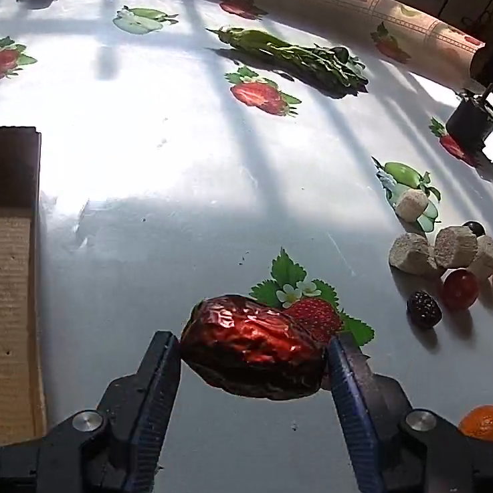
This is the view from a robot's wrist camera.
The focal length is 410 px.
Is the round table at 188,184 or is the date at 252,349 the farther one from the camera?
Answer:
the round table
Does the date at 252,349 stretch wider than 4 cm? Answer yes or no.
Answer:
no
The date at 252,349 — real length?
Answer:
4.3 cm
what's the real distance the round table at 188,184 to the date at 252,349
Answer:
18.7 cm
